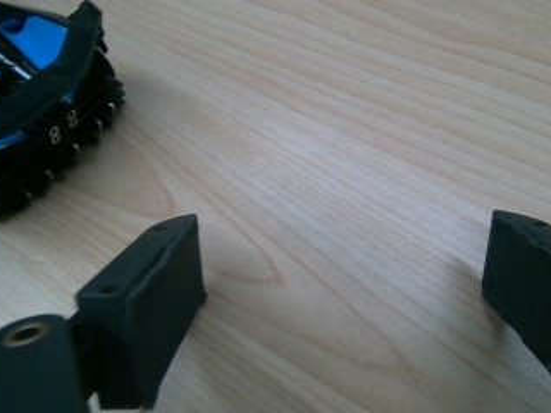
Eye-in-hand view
Q1. Distance from camera: which is greater, the surface at (457, 105) or the surface at (204, 343)?
A1. The surface at (457, 105).

Q2. Is it the case that the surface at (259, 24) is closer to the camera than the surface at (448, 150)?
A2. No.

Q3. When you look at this photo, can you tell me which of the two, the surface at (343, 66) or the surface at (309, 386), is positioned farther away from the camera that took it?
A3. The surface at (343, 66).

